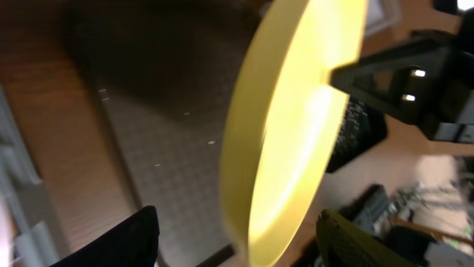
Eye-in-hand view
Relative to the jaws, the side-to-side position of the yellow plate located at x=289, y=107 is 0.043 m to the right.
The vertical component of the yellow plate's offset from the gripper axis, in the wrist image, is 0.003 m up.
From the look of it, the yellow plate is 0.202 m from the camera.
